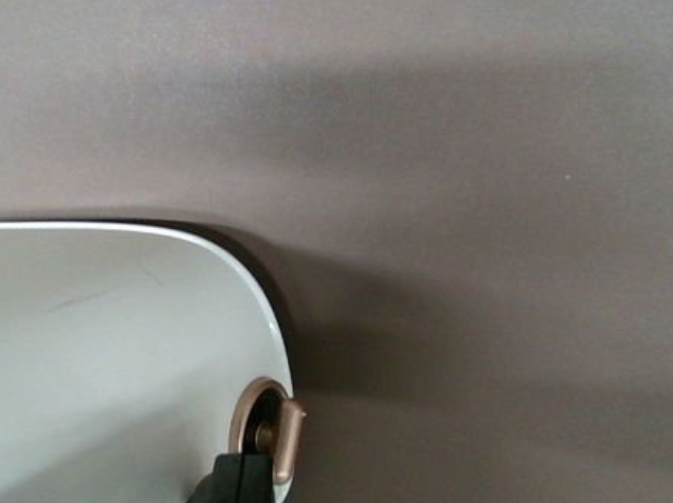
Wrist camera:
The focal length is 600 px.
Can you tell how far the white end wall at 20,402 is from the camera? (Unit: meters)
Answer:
About 0.126 m.
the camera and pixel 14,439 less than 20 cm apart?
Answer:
Yes.
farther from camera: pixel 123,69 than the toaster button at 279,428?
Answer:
Yes.
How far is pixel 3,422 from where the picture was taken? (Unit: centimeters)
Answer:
About 12.1 cm.
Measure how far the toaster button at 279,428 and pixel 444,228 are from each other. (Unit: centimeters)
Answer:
About 8.8 cm.
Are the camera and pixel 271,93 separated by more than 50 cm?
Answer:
No.
